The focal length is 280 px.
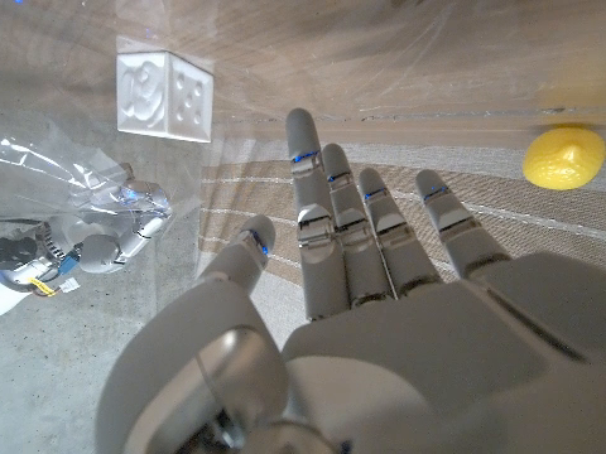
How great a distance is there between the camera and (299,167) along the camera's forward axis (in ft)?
0.411

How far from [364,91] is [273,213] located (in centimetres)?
60.7

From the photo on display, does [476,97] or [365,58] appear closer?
[365,58]

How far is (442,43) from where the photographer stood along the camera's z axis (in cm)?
15.7

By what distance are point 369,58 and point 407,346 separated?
174mm

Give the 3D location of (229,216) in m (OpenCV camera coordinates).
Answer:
(-0.271, -0.034, 0.999)

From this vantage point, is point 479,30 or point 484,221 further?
point 484,221

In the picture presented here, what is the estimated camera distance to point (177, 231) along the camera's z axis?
112.5 cm

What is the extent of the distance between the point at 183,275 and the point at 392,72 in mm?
1174

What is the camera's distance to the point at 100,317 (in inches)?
38.67

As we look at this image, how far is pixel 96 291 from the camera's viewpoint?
96.2cm

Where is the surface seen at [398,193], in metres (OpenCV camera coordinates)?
(0.195, -0.062, 0.596)

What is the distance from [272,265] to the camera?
2.796 feet

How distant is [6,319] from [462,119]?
1.249 m

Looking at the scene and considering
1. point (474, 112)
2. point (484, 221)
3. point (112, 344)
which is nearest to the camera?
point (474, 112)

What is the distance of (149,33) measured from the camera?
17.9 centimetres

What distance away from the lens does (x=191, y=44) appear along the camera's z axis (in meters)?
0.191
